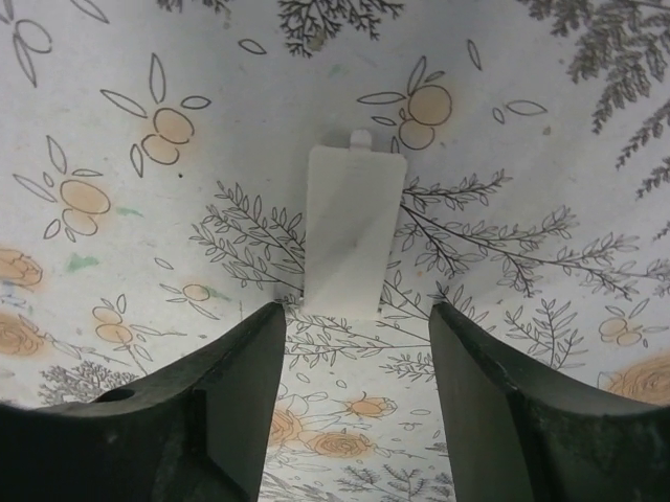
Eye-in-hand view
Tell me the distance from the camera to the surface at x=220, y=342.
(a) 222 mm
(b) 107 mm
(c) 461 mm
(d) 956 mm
b
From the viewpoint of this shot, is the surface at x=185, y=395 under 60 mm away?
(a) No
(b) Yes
a
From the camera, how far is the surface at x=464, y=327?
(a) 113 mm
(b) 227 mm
a
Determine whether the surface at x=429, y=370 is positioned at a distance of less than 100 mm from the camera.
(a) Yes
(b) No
b
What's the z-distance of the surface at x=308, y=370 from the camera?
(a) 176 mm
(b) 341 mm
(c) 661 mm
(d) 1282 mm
a
